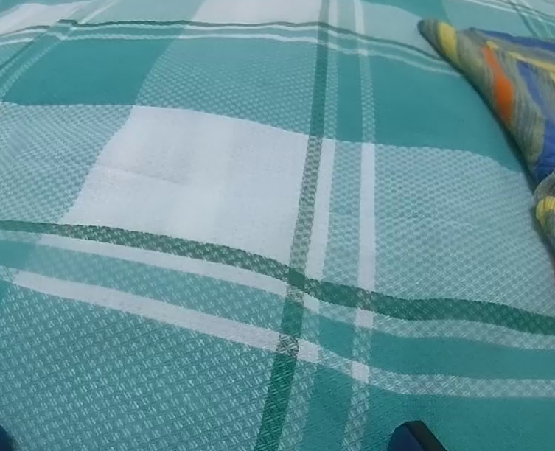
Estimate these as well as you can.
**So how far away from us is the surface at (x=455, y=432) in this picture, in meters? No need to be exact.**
0.09 m.

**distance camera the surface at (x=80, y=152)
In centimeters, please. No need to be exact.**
16 cm.

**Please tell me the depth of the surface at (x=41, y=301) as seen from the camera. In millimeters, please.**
108 mm.

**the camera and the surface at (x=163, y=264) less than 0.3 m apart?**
Yes.

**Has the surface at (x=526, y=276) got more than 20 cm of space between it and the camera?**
No.

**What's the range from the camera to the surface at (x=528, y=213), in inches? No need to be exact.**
6 in.

